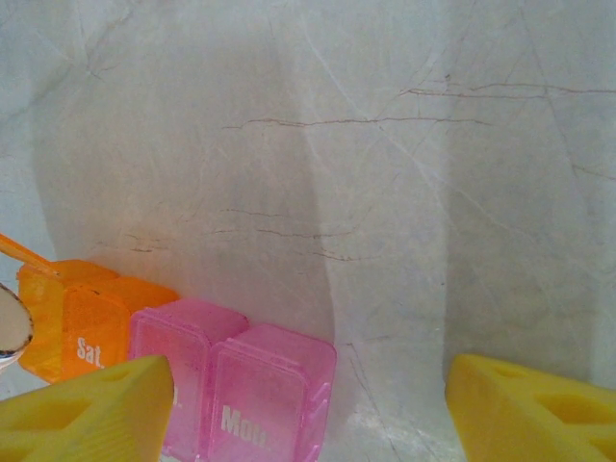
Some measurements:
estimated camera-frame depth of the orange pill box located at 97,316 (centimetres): 11.3
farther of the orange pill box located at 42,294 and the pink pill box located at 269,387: orange pill box
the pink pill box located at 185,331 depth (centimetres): 9.9
